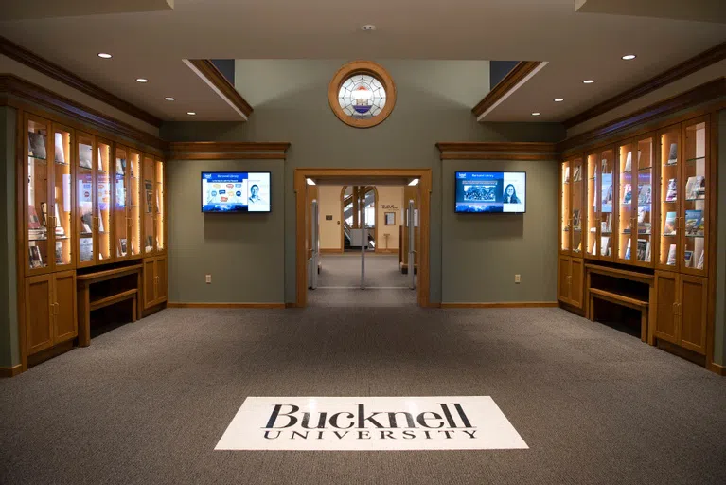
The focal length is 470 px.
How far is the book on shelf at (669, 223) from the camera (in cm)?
493.4
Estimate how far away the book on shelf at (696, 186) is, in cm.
453.9
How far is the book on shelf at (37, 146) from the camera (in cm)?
443.6
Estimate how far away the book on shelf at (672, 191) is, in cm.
491.8
